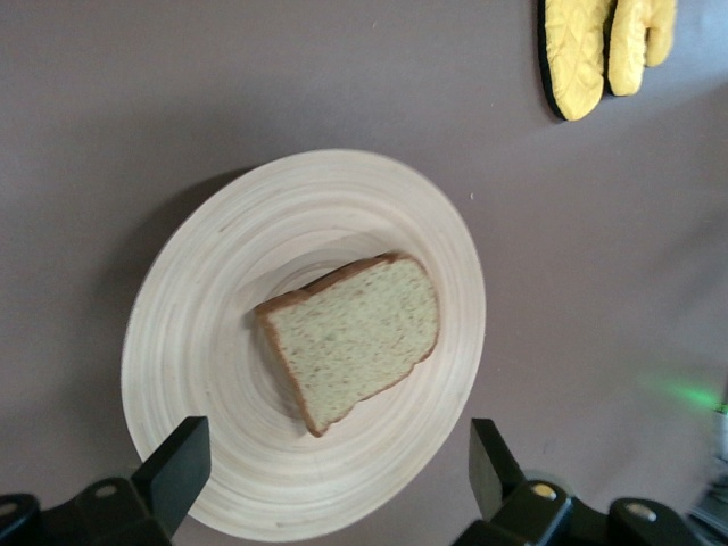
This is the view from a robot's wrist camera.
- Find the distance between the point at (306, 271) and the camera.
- 13.6 inches
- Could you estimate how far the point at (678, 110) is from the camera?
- 24.7 inches
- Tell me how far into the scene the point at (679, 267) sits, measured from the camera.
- 28.2 inches
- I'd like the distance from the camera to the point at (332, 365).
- 13.7 inches
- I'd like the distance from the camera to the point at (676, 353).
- 30.1 inches
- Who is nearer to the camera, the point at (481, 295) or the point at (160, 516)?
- the point at (160, 516)
